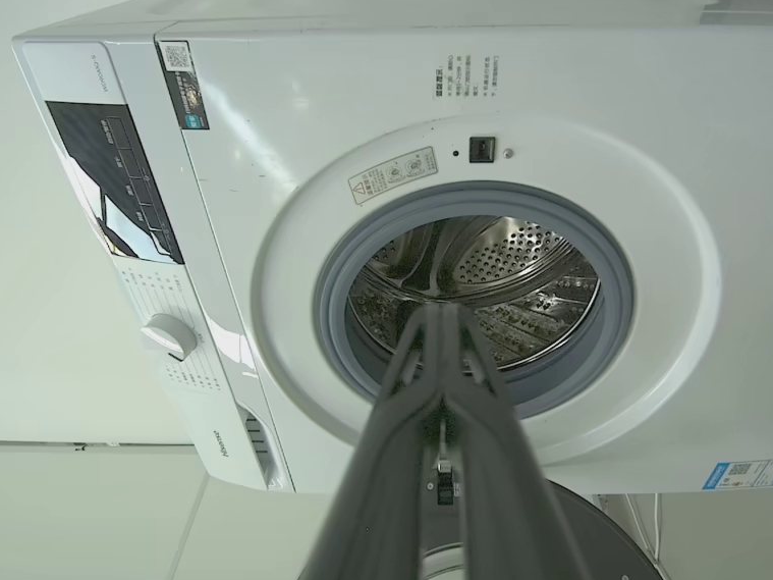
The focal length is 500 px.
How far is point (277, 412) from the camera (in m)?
0.608
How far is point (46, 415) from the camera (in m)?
1.422
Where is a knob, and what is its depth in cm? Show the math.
Location: (165, 329)
Endpoints: (150, 318), (192, 349)
Span in pixels = √((192 − 150)² + (349 − 318)²) = 52 px
Physical span ≈ 5.2 cm
Depth = focal length × physical span / span in pixels = 500 × 5.2 / 52 = 50.0 cm
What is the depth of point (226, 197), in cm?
43.4
